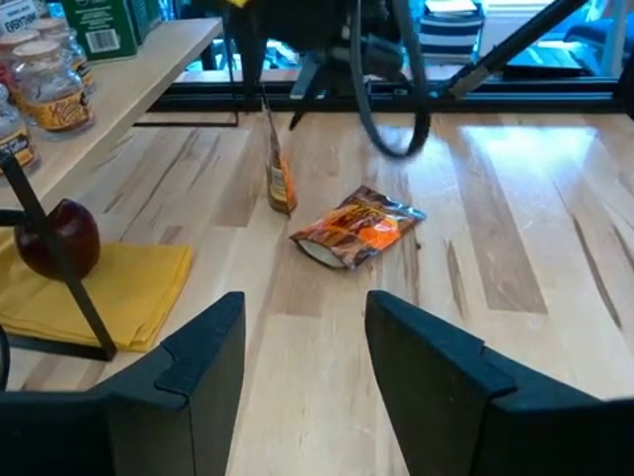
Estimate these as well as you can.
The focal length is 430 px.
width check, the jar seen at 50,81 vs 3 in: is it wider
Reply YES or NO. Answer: NO
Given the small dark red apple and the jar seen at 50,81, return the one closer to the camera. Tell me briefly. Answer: The jar, it seems.
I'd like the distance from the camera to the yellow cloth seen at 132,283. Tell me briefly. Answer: Around 15.4 in.
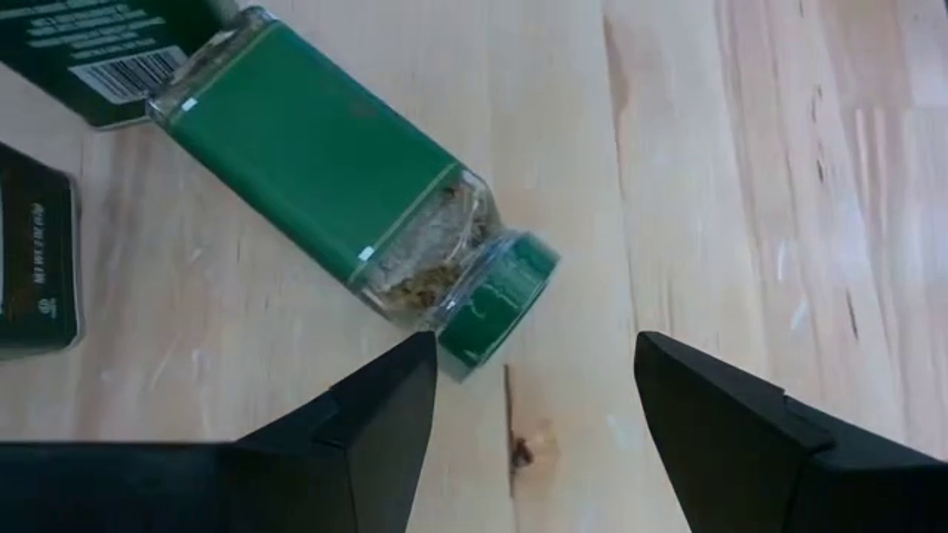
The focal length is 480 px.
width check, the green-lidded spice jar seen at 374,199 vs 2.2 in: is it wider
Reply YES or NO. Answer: NO
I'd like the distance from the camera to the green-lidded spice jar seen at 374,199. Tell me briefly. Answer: Around 4.6 in.
